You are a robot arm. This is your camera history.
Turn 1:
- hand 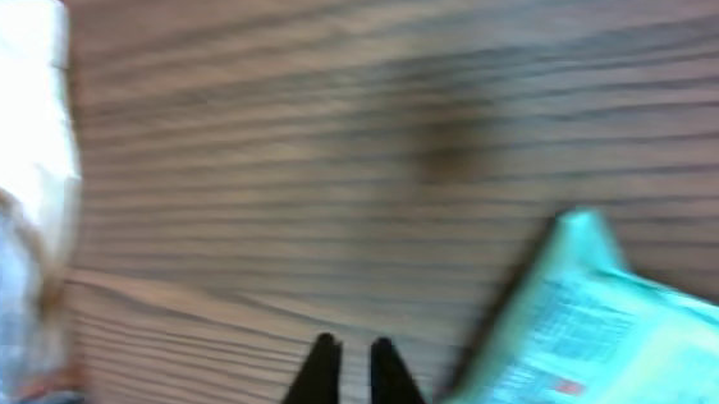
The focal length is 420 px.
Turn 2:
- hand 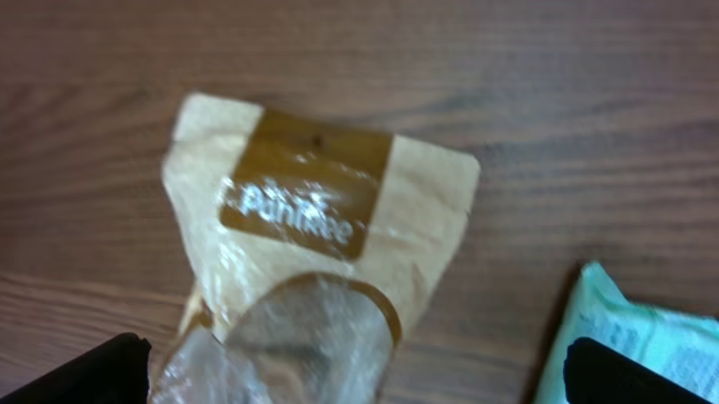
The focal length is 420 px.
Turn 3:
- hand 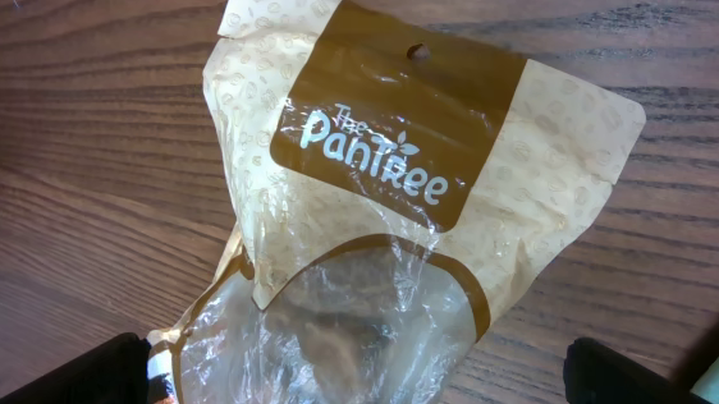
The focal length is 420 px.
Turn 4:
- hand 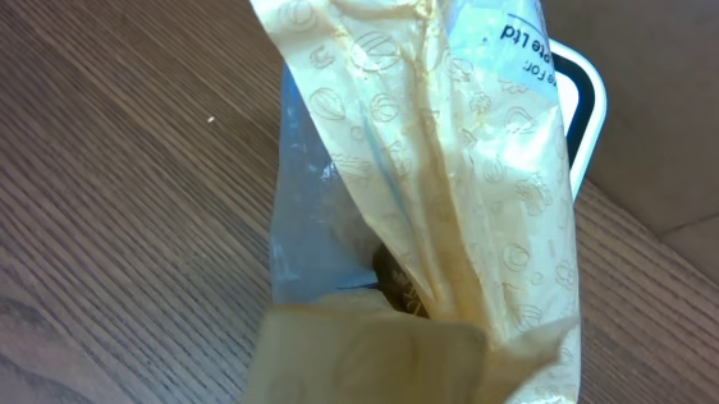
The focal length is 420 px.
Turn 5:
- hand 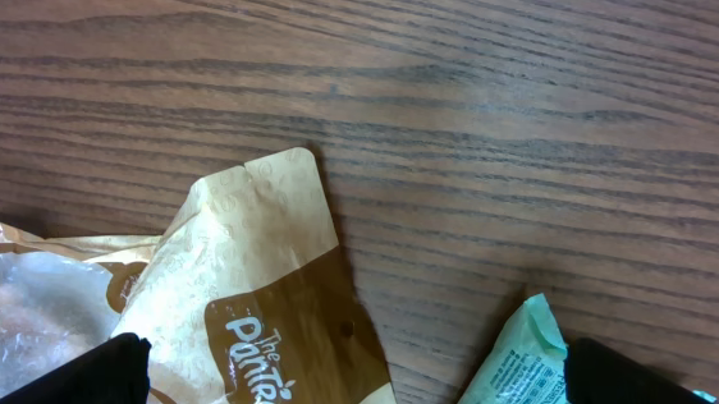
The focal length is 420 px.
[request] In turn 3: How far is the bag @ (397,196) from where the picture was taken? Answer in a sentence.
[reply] That's 14.2 cm.
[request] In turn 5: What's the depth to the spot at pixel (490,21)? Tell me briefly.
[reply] Approximately 15.9 cm.
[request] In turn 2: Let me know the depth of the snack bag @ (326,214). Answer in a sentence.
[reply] I'd estimate 19.3 cm.
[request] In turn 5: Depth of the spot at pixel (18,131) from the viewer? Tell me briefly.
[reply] 19.8 cm or so.
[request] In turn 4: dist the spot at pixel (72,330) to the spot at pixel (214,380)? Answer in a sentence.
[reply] That's roughly 6.7 cm.
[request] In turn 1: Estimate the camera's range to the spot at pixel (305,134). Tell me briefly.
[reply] Looks like 15.1 cm.
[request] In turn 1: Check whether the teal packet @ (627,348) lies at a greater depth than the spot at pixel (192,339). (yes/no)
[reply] No
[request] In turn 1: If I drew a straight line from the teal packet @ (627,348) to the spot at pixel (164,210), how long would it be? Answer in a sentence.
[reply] It's about 17.1 cm.
